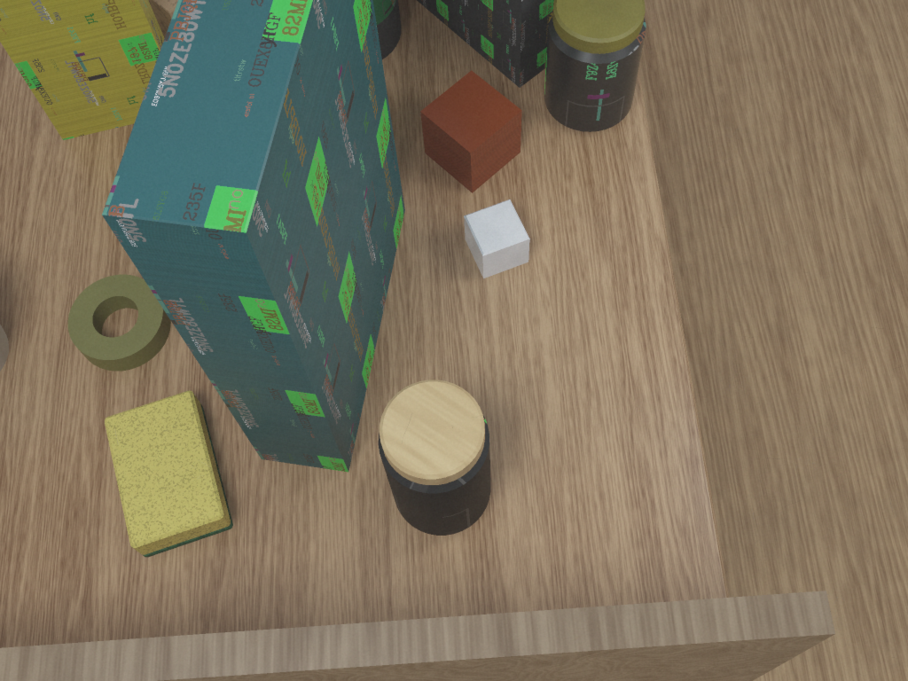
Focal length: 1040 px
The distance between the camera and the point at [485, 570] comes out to 655 millimeters.
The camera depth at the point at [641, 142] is 787 millimeters.
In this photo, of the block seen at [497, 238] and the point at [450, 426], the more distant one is the block seen at [497, 238].
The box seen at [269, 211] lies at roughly 434 millimeters from the camera.
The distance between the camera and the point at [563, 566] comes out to 655 millimeters.
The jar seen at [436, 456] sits 564 millimeters from the camera.
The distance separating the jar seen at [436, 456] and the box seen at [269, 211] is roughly 187 millimeters.
